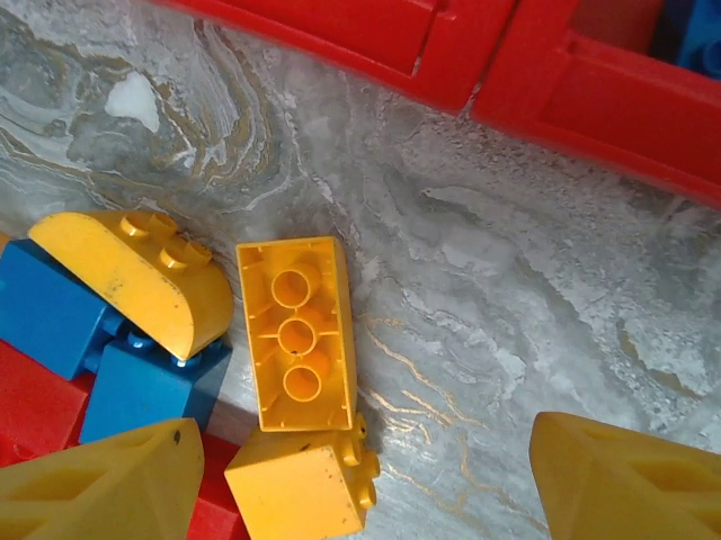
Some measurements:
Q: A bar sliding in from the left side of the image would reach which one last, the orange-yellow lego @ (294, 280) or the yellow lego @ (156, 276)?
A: the orange-yellow lego
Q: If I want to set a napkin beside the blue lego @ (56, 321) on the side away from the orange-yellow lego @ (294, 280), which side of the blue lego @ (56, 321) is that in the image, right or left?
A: left
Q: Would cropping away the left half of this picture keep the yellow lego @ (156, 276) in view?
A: no
